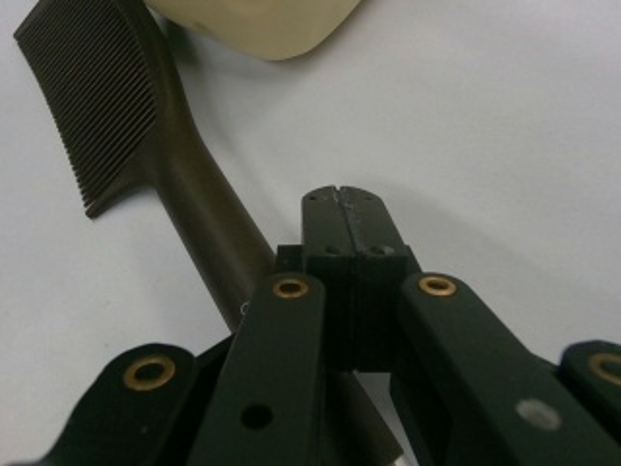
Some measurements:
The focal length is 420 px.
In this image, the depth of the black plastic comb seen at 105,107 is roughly 14.2 cm.
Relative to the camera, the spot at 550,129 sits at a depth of 11.1 cm.
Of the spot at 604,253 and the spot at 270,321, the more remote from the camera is the spot at 604,253.
